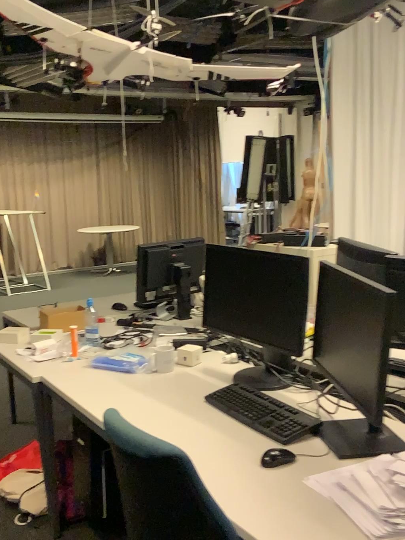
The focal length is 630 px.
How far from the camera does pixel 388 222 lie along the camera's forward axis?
4863 millimetres

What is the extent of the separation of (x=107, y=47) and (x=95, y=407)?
1630 mm

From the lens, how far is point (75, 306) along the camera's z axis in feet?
11.7

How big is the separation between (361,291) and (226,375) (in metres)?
0.92

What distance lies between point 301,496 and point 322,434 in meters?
0.37

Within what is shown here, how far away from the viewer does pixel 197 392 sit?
7.82 feet

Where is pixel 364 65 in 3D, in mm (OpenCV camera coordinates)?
(1163, -1475, 4619)

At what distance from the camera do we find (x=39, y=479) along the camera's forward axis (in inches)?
118

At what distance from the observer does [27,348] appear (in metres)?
2.99

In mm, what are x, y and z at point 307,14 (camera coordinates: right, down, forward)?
(296, -722, 1803)

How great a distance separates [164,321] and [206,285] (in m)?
0.89

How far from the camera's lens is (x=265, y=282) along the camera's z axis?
240 centimetres

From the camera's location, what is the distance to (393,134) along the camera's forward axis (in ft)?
15.7

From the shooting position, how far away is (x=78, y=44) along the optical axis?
2.87 meters

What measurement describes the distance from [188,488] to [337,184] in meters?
3.73

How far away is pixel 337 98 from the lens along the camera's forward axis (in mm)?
4571

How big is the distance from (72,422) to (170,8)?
2.56 metres

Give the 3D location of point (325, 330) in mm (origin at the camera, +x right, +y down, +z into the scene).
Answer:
(395, 194, 2062)
